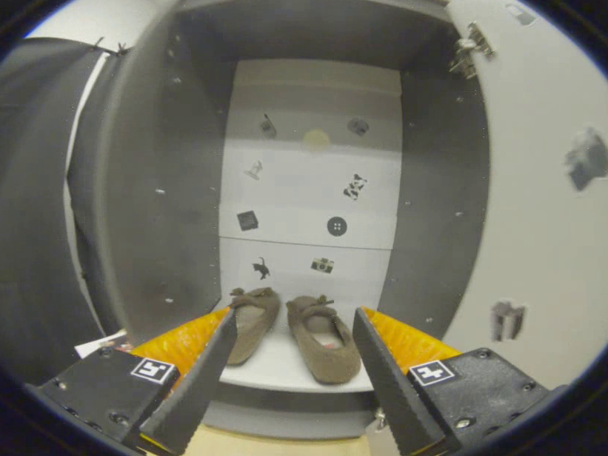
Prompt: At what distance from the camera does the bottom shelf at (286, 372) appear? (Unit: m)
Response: 0.267

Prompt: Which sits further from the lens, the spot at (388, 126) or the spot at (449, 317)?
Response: spot at (388, 126)

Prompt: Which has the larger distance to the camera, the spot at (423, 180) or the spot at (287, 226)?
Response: spot at (287, 226)

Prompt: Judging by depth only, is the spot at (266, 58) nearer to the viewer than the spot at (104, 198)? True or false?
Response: false

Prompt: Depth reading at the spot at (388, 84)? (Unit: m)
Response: 0.391

